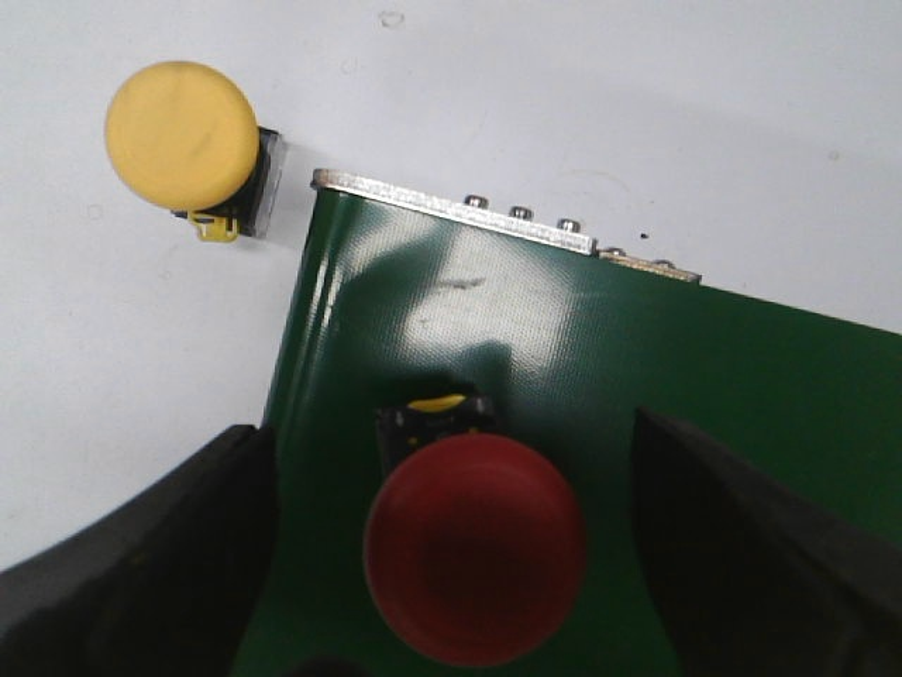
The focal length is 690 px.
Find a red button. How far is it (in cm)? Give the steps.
Pixel: (474, 542)
Edge pixels: (365, 550), (584, 550)
Apparent size = 584 - 365 = 219 px
True size ~ 4.0 cm
Depth = focal length * true size / apparent size = 690 * 4.0 / 219 = 12.6 cm
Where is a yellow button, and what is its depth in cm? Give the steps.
Pixel: (183, 137)
Edge pixels: (106, 136), (258, 136)
Apparent size = 258 - 106 = 152 px
True size ~ 3.9 cm
Depth = focal length * true size / apparent size = 690 * 3.9 / 152 = 17.7 cm
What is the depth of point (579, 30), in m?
0.266
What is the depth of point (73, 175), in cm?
24.8
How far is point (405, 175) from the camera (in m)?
0.260
